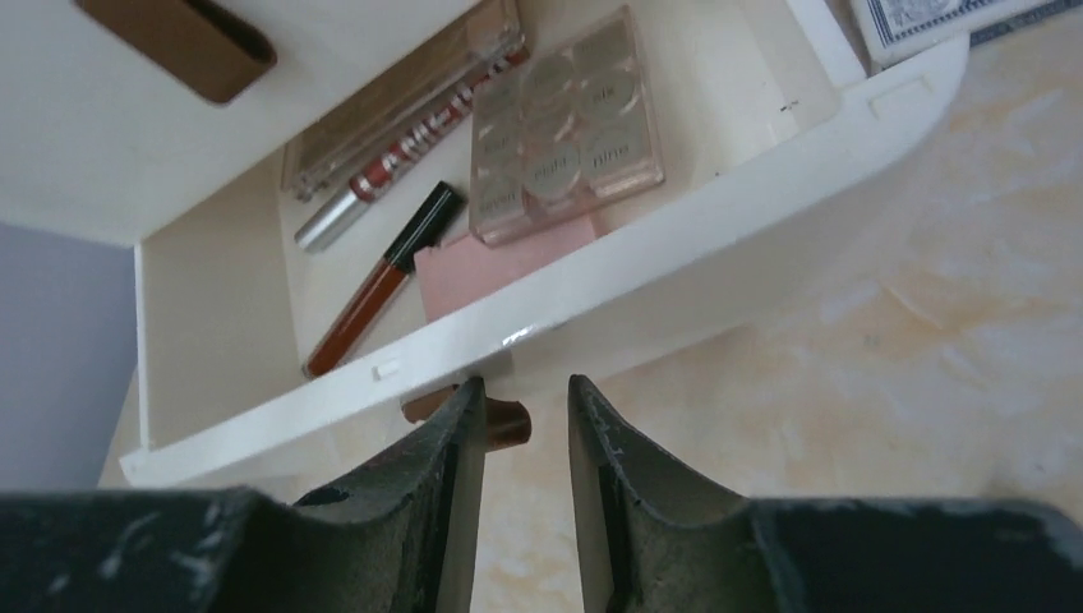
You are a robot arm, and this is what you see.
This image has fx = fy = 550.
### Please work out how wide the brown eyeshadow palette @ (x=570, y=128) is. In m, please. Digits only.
0.065

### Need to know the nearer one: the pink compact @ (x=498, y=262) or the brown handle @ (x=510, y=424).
brown handle

